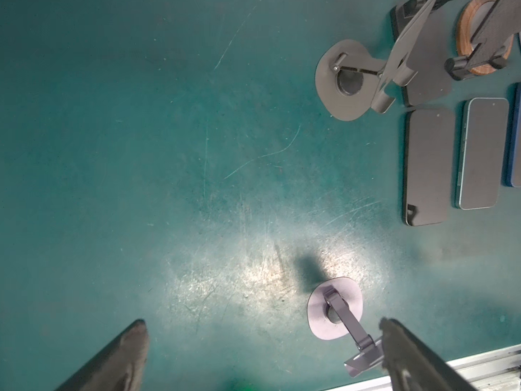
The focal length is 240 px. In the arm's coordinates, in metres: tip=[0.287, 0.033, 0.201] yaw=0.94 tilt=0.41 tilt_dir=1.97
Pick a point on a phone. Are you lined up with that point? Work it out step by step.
Phone: pixel (485, 121)
Going straight down, the gripper lands at: (225, 227)
Gap right in the picture ≈ 0.365 m
Gap up in the picture ≈ 0.126 m
Picture right, in the arm's axes = (cos(yaw), sin(yaw)) = (cos(0.94), sin(0.94)) = (0.590, 0.808)
Picture up, in the arm's axes = (-sin(yaw), cos(yaw)) = (-0.808, 0.590)
Move = gap right * picture right + gap up * picture up = 0.365 * (0.590, 0.808) + 0.126 * (-0.808, 0.590) = (0.114, 0.369) m
Target = tip + move = (0.287, 0.033) + (0.114, 0.369) = (0.401, 0.402) m
Distance to move = sqrt(0.114^2 + 0.369^2) = 0.386 m
Lined up (within 0.02 m)? 0.386 >= 0.02, so no
